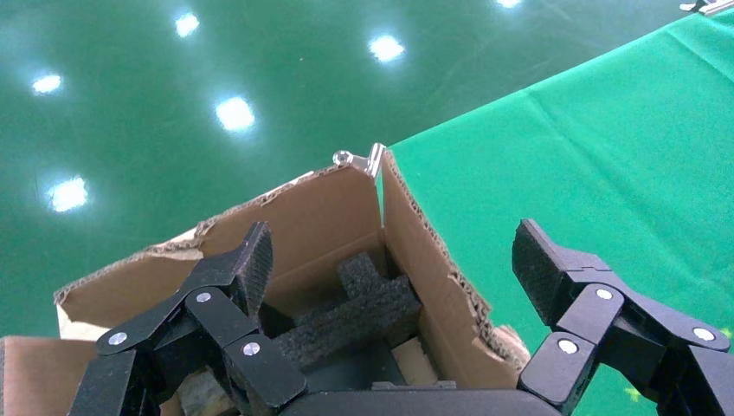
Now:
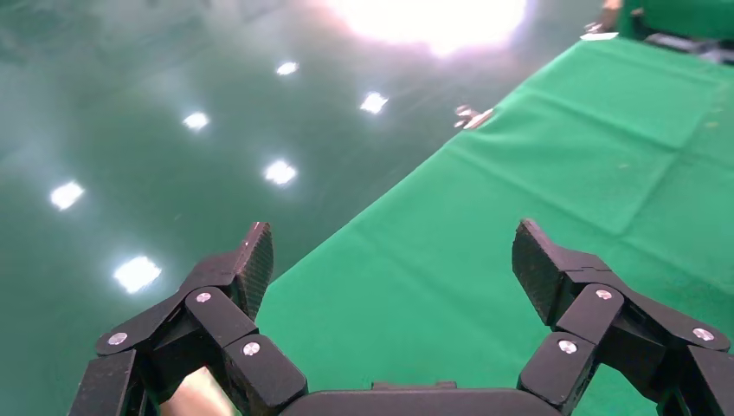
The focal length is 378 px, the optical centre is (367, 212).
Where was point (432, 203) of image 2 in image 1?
[628, 90]
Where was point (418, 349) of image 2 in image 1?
[574, 234]
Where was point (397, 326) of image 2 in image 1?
[557, 206]
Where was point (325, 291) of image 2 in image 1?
[486, 151]
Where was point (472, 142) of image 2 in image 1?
[702, 30]
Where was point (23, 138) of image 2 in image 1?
out of view
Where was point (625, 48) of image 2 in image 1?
out of view
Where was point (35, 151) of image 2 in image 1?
out of view
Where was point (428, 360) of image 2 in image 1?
[581, 247]
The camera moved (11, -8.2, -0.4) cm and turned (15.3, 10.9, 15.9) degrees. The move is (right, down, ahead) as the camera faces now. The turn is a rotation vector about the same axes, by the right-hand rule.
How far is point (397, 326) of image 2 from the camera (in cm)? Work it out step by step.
Same point in image 1: (557, 206)
Lens distortion: small
Corrected for the turn = (557, 206) rotated by (-15.3, -10.9, -15.9) degrees = (482, 265)
Parallax in x = 482 - 397 = 85 px
Pixels from centre = 482 - 367 = 115 px
Depth = (focal length × move right - pixels from centre × move ahead) / parallax = (378 × 11 - 115 × (-0.4)) / 85 = (4158 - (-46)) / 85 = 4204 / 85 = 49.5 cm
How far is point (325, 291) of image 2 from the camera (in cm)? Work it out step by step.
Same point in image 1: (486, 151)
Lens distortion: small
Corrected for the turn = (486, 151) rotated by (-15.3, -10.9, -15.9) degrees = (404, 233)
Parallax in x = 404 - 325 = 79 px
Pixels from centre = 404 - 367 = 37 px
Depth = (focal length × move right - pixels from centre × move ahead) / parallax = (378 × 11 - 37 × (-0.4)) / 79 = (4158 - (-14.8)) / 79 = 4172.8 / 79 = 52.8 cm
